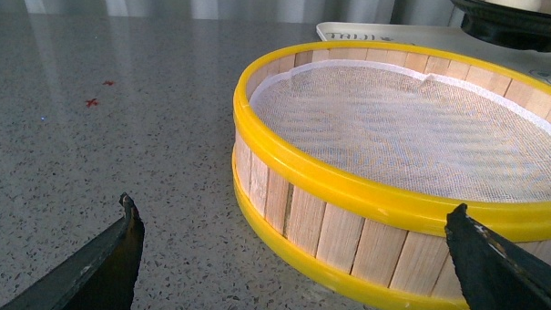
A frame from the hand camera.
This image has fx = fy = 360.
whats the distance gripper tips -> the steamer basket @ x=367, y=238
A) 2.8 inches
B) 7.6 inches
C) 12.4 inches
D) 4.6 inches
A
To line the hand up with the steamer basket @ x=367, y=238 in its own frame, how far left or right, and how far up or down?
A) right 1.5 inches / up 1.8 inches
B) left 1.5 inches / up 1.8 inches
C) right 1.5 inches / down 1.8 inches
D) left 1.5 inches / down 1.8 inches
C
